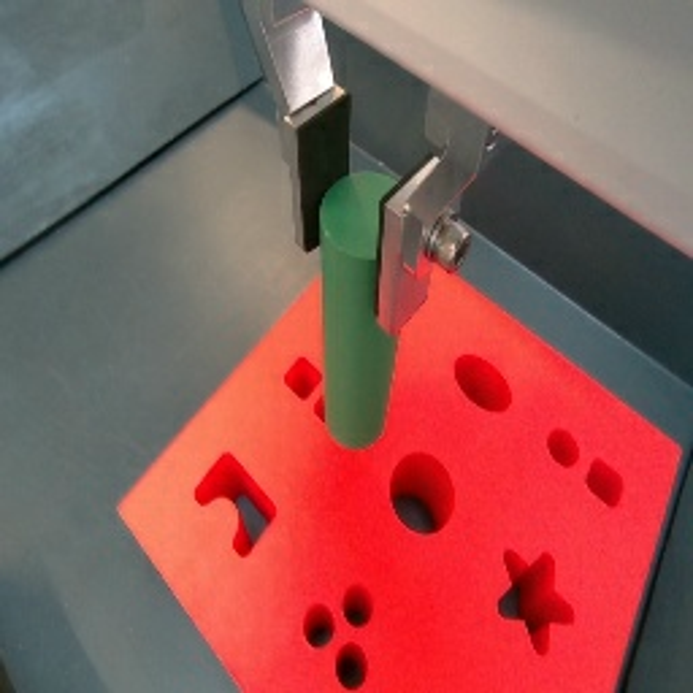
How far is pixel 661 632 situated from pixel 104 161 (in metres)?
0.511

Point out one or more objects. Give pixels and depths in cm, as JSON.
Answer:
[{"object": "peg", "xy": [353, 304], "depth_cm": 14.9}]

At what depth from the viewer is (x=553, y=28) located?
0.060 metres

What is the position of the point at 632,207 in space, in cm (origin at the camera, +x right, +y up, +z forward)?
(4.4, 1.6, 6.2)

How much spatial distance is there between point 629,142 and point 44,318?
397 millimetres

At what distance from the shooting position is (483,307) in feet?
0.954

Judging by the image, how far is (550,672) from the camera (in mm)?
196

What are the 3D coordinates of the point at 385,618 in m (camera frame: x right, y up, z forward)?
(0.023, -0.100, 0.205)

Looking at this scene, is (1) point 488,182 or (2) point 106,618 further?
(1) point 488,182

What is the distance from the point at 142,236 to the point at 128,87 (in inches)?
5.00

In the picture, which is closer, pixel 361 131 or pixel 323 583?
pixel 323 583

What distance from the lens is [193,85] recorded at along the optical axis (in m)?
0.450

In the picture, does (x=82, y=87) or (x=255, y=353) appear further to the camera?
(x=82, y=87)

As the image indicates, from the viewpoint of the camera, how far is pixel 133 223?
0.388m

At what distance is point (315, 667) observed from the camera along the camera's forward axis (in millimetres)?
195

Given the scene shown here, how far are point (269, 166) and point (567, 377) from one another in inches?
12.15

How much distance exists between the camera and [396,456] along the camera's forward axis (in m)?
0.242

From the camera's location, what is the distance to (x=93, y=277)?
0.360m
